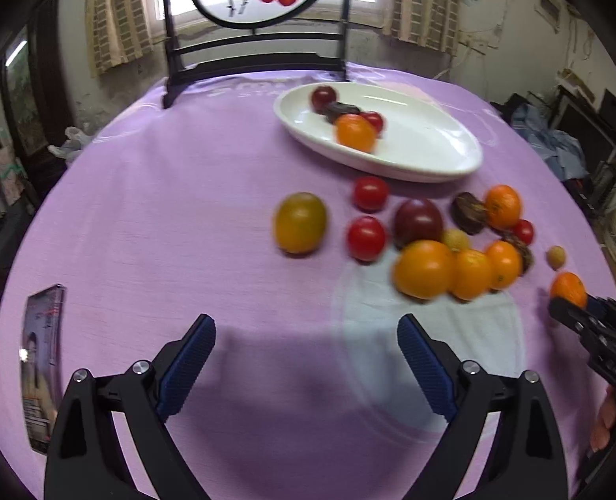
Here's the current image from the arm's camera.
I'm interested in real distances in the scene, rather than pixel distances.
[INFO] the point at x=375, y=275 / the point at x=351, y=380 distance: 7.2 cm
[INFO] foreground pick, the point at x=360, y=166 vs the point at x=351, y=380: the point at x=351, y=380
[INFO] the point at x=441, y=375 depth: 6.6 cm
[INFO] the point at x=347, y=271 depth value: 16.1 cm
[INFO] the point at x=156, y=73 distance to camera: 74.3 cm
[INFO] sensor-to-point at x=375, y=275 distance: 16.0 cm
[INFO] the point at x=271, y=252 depth (from camera): 16.8 cm
